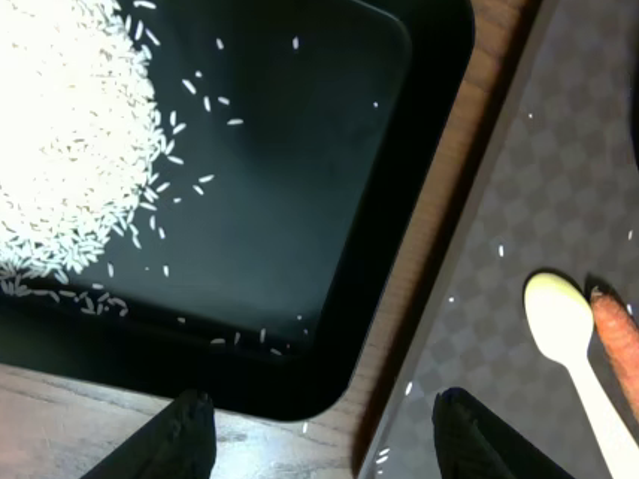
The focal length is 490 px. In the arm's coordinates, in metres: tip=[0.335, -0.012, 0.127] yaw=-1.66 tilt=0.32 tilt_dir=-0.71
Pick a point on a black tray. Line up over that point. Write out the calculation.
Black tray: pixel (278, 248)
Going straight down, the gripper lands at: (262, 260)
Offset right in the image ≈ 0.008 m
Offset up in the image ≈ 0.006 m
Image right, in the arm's axes = (cos(yaw), sin(yaw)) = (cos(-1.66), sin(-1.66)) = (-0.089, -0.996)
Image up, in the arm's axes = (-sin(yaw), cos(yaw)) = (0.996, -0.089)
Move = offset right × image right + offset up × image up = 0.008 × (-0.089, -0.996) + 0.006 × (0.996, -0.089) = (0.005, -0.009) m
Target = tip + move = (0.335, -0.012) + (0.005, -0.009) = (0.340, -0.021) m
Distance to move = √(0.005² + (-0.009)²) = 0.010 m
Lined up to begin with (within 0.02 m)? 0.010 < 0.02, so yes
